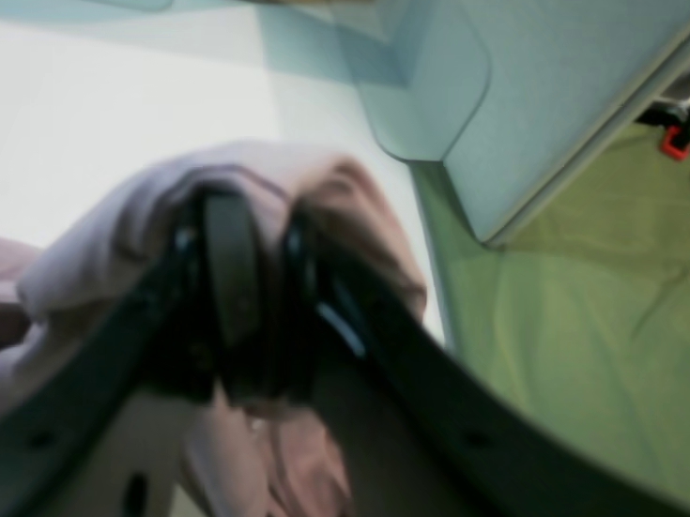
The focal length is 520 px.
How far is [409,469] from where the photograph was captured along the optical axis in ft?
0.212

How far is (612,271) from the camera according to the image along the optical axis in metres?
0.506

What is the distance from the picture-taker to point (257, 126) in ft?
1.531

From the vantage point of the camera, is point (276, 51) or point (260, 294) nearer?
point (260, 294)

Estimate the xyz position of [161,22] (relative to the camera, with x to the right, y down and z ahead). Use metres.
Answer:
(-0.187, -0.242, 0.505)

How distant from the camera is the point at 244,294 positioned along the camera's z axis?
0.311 ft

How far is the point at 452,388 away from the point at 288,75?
50.5 cm

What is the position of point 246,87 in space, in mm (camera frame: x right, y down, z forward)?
(-97, -166, 492)

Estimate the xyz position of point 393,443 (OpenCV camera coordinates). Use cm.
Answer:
(0.6, 2.4, 6.9)

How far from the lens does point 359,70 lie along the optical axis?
0.571 meters

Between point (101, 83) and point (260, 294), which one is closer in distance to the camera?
point (260, 294)

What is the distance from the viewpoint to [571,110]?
0.387 m

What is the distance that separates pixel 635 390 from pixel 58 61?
549 mm

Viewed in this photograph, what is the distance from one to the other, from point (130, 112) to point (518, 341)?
0.368 meters

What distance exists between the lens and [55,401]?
60mm

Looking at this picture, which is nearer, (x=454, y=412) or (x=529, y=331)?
(x=454, y=412)

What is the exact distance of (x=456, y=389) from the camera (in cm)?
6.8

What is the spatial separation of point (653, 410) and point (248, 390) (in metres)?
0.423

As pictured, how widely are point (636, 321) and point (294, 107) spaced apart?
0.356m

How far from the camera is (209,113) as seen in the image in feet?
1.492

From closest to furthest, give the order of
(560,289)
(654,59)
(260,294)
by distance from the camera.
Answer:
(260,294) → (654,59) → (560,289)

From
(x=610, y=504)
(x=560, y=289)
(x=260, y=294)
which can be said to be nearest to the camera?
(x=610, y=504)

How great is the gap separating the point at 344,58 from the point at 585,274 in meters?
0.327
